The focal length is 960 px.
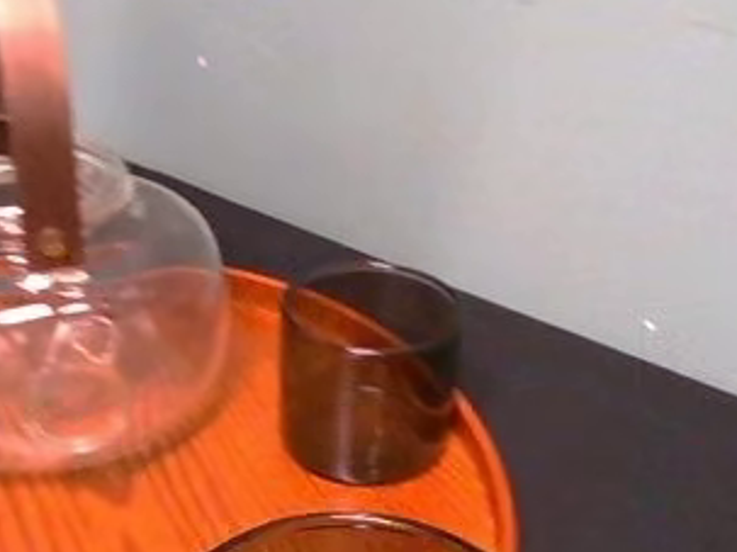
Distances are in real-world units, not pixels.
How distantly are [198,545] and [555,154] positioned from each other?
25.1 cm

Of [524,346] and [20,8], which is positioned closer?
[20,8]

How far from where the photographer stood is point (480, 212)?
1.613ft

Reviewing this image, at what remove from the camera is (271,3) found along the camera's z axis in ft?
1.757

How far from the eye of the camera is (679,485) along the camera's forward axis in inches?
14.25

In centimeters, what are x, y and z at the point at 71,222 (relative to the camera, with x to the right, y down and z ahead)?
(-9.4, -1.7, 30.0)

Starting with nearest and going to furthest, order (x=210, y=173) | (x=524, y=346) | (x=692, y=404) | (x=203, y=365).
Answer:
(x=203, y=365) < (x=692, y=404) < (x=524, y=346) < (x=210, y=173)

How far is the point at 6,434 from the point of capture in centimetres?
31.7

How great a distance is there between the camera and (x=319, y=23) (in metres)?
0.519

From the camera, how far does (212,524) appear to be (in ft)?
1.058

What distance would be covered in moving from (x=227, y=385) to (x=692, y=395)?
0.201 m

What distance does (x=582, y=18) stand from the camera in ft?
1.413

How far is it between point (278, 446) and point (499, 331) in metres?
0.145

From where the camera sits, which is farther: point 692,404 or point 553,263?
point 553,263

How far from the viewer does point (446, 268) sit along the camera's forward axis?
515 millimetres

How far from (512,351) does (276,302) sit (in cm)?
11.2

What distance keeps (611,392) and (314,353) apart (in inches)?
6.03

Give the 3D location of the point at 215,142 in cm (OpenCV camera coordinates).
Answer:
(-9.5, -8.1, 59.7)

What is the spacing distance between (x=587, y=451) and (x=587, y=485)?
22 millimetres

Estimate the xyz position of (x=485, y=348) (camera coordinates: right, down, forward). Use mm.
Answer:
(54, 35, 448)

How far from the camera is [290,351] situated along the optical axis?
1.123ft

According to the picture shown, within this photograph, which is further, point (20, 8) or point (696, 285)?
point (696, 285)

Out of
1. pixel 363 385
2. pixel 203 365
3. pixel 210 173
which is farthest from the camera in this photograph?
pixel 210 173
